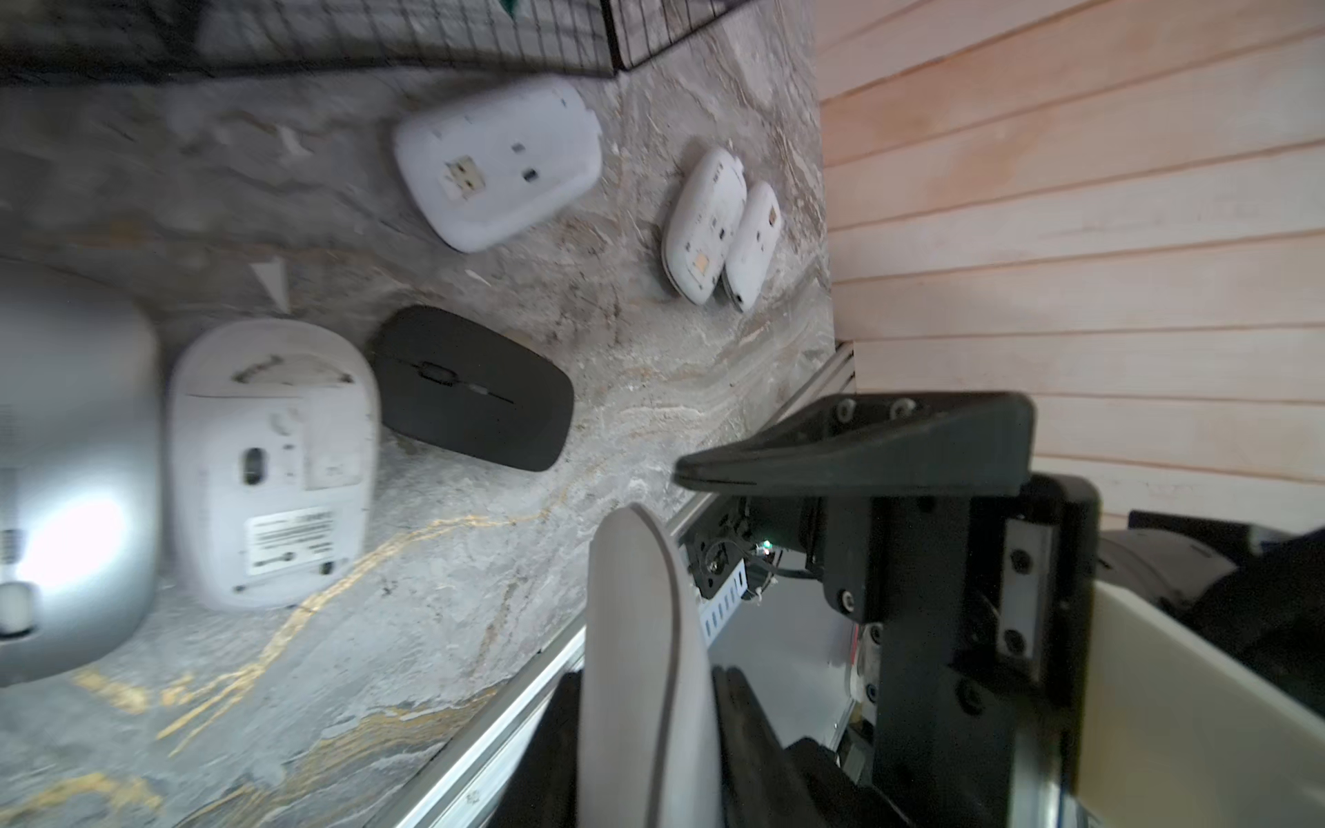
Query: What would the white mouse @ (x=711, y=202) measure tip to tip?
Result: It's 4.3 inches long.
